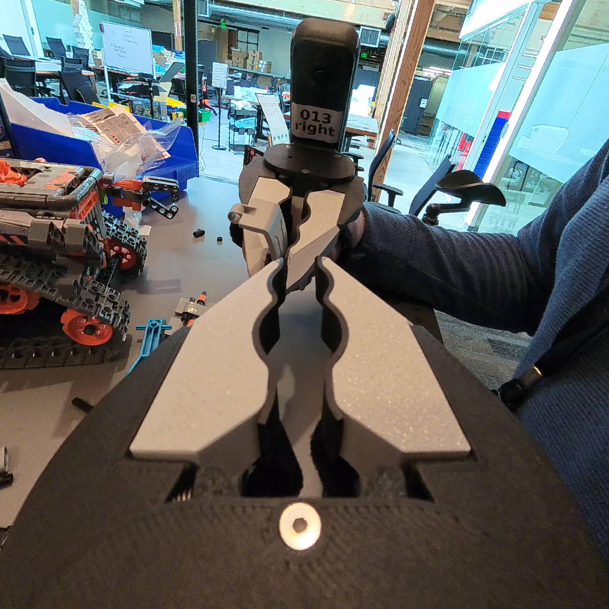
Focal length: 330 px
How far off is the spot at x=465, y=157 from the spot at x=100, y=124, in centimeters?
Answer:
500.1 cm
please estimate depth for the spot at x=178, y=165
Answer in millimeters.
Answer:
532 mm
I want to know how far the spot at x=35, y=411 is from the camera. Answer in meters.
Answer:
0.216 m
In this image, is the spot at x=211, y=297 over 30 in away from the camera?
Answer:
No
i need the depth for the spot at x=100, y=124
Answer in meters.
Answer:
0.547 m
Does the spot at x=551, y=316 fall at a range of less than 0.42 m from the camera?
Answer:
Yes
